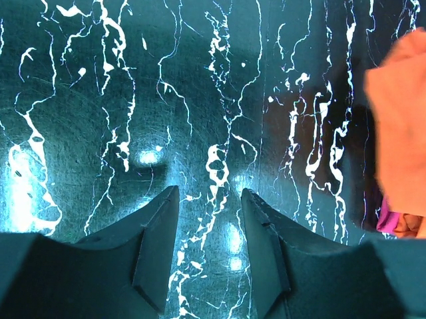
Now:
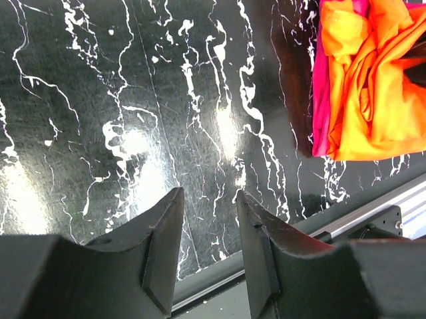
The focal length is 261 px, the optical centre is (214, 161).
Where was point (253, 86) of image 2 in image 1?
[342, 148]
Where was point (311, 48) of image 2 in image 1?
hidden
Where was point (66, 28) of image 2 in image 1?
[209, 51]
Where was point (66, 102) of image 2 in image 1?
[186, 114]
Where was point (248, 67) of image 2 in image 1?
[342, 130]
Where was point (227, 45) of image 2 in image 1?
[330, 105]
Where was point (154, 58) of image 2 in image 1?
[270, 98]
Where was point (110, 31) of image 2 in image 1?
[243, 64]
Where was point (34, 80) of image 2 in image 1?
[168, 87]
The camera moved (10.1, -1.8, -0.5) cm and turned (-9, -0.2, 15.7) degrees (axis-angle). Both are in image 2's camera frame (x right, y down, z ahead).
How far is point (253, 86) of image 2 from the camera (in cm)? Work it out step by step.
Same point in image 1: (342, 148)
Lens distortion: small
With the camera's turn undone = (342, 148) rotated by (9, 0.2, -15.7) degrees = (333, 71)
Shift in x = 333 - 253 = 80 px
Pixels from centre = 333 - 214 = 119 px
Depth = (focal length * move right - pixels from centre * move ahead) / shift = (261 * 10.1 - 119 * (-0.5)) / 80 = (2636.1 - (-59.5)) / 80 = 2695.6 / 80 = 33.7 cm
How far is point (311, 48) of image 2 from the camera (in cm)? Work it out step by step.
Same point in image 1: hidden, so can't triangulate
Depth by eye ≈ 36.5 cm
